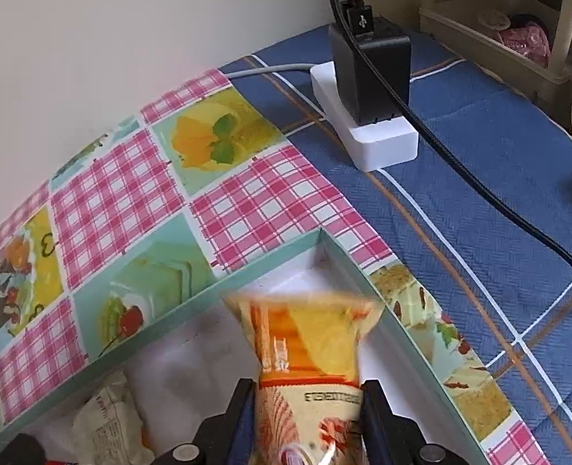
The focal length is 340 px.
The orange packet at 310,379 vs the box at 198,310: is the first one farther from the camera? Write 1 for yes and 0 for no.
Answer:
0
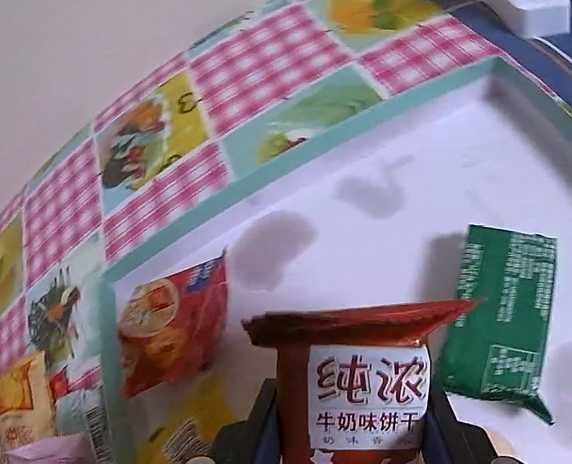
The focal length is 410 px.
The red packet at 171,333 vs the green packet at 504,319: is the first one farther from the camera? Write 1 for yes and 0 for no.
Answer:
1
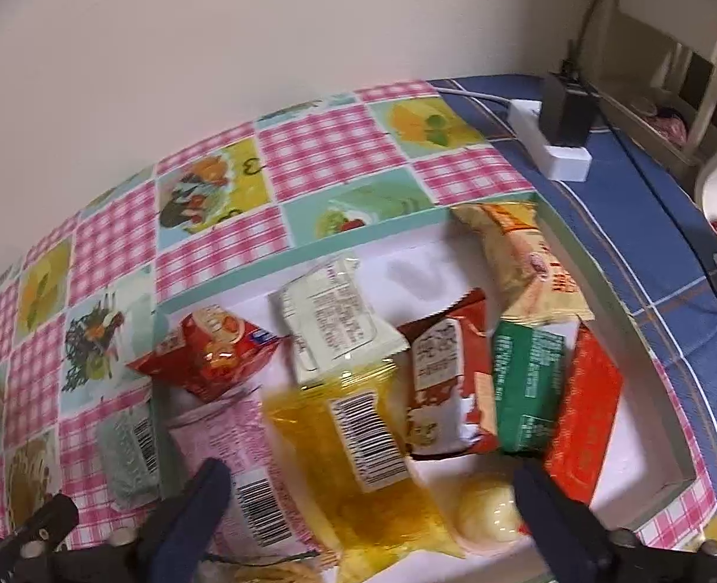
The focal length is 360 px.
The spot at 93,215 vs the spot at 418,362: is the first one farther from the camera? Write 1 for yes and 0 for no.
Answer:
1
